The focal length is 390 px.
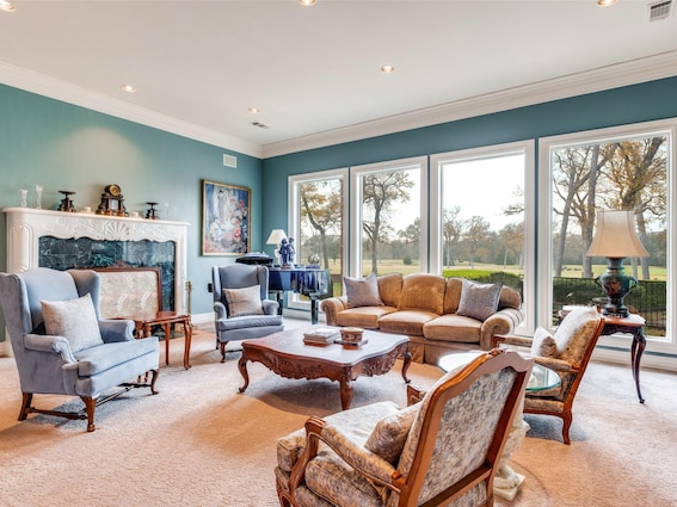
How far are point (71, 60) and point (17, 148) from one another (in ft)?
4.12

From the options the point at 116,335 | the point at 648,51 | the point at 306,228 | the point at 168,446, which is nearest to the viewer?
the point at 168,446

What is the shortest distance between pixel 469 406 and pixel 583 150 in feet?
15.3

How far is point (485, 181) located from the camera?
5416 millimetres

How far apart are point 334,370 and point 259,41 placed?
3.19 metres

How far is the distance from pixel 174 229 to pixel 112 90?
6.75 feet

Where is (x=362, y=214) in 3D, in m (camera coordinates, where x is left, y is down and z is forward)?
(-0.41, -0.67, 6.58)

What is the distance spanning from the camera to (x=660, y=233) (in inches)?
169

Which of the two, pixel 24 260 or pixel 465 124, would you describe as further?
pixel 465 124

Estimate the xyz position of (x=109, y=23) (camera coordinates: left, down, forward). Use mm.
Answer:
(2088, -2098, 3516)

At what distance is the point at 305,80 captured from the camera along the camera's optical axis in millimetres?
4690

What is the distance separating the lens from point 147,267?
5620 millimetres

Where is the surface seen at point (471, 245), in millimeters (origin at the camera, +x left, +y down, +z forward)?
(-1890, -118, 5524)

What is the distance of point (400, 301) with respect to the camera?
16.8ft

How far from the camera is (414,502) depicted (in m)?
1.18

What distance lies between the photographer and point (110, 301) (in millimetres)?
5100

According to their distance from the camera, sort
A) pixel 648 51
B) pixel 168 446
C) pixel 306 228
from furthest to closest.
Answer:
1. pixel 306 228
2. pixel 648 51
3. pixel 168 446

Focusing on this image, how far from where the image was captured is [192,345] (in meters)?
4.98

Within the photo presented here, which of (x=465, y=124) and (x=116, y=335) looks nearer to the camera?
(x=116, y=335)

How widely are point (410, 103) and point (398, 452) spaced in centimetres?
500

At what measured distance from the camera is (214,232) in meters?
6.80

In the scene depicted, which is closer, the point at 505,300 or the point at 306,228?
the point at 505,300

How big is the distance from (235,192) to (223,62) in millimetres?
3135
